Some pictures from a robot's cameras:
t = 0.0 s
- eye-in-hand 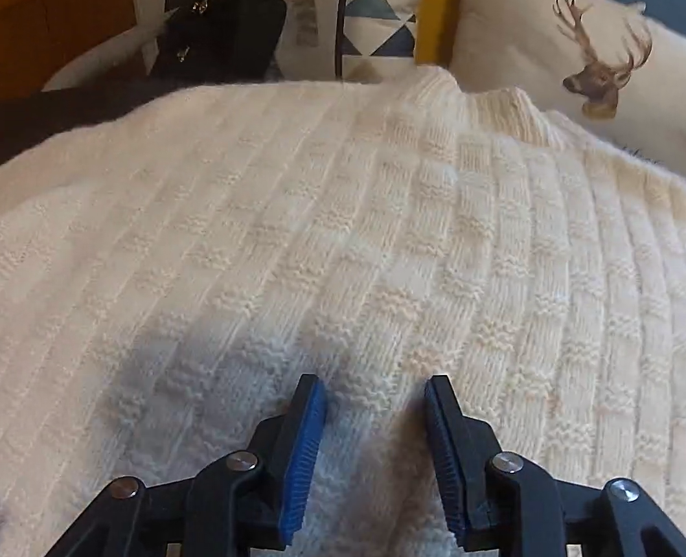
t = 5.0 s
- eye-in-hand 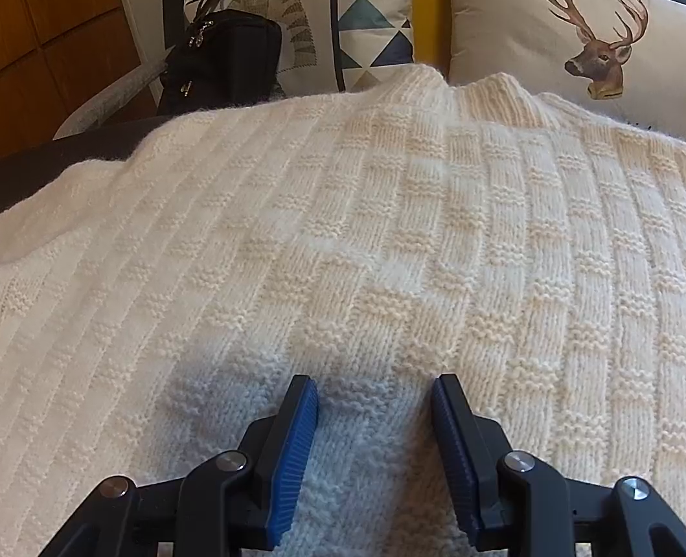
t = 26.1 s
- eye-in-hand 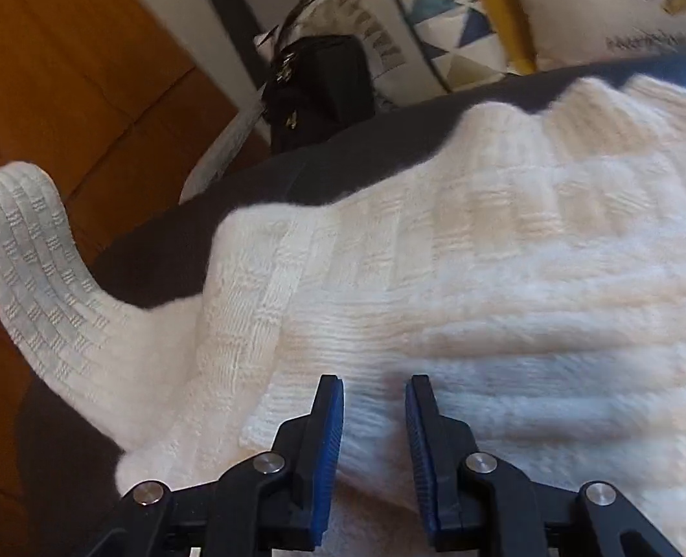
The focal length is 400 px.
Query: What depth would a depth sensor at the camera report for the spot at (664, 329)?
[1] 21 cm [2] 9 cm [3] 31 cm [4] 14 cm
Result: 2
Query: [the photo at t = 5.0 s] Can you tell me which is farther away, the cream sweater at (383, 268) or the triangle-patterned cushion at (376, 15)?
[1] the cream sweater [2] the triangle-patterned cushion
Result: 2
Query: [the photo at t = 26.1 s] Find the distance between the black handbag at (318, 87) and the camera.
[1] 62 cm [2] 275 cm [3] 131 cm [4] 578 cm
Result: 1
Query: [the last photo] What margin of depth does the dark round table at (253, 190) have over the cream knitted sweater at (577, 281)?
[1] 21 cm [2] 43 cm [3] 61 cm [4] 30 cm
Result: 4
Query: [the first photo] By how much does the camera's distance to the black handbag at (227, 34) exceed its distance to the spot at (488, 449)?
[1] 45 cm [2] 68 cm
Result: 1
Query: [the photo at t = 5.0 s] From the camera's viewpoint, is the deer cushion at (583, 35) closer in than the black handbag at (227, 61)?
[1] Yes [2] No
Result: 1
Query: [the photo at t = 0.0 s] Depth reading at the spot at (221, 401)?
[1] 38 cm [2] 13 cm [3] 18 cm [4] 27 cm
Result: 2
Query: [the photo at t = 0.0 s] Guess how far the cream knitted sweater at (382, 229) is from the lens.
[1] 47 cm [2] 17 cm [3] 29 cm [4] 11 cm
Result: 2
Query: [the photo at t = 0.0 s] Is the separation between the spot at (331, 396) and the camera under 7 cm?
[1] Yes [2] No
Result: 2
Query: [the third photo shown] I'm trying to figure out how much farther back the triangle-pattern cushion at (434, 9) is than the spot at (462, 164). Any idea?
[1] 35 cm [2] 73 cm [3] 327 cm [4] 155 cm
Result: 1
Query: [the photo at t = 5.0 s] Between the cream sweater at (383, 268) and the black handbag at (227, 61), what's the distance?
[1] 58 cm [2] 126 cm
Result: 1
